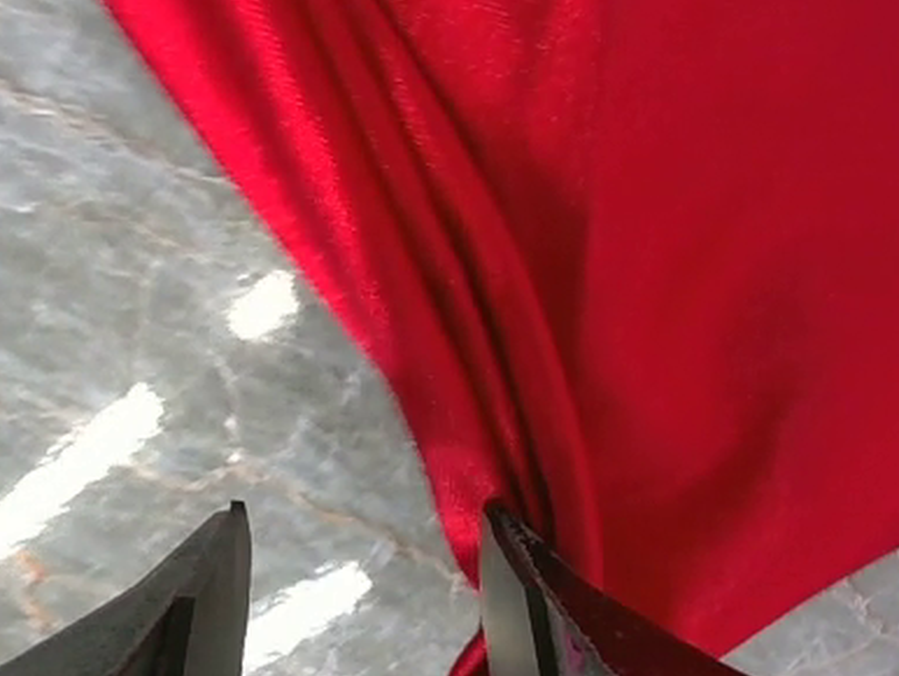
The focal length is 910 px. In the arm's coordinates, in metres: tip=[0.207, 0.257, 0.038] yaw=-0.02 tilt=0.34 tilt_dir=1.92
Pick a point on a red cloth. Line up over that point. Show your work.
Red cloth: at (692, 162)
Where the gripper would land: (382, 440)
Offset right in the image ≈ 0.047 m
Offset up in the image ≈ 0.056 m
Image right, in the arm's axes = (cos(yaw), sin(yaw)) = (cos(-0.02), sin(-0.02)) = (1.000, -0.020)
Image up, in the arm's axes = (-sin(yaw), cos(yaw)) = (0.020, 1.000)
Move = offset right * image right + offset up * image up = 0.047 * (1.000, -0.020) + 0.056 * (0.020, 1.000) = (0.048, 0.055) m
Goal = tip + move = (0.207, 0.257) + (0.048, 0.055) = (0.255, 0.312) m
Length of the move = sqrt(0.048^2 + 0.055^2) = 0.073 m
Lined up before moving (within 0.02 m)? 0.073 >= 0.02, so no
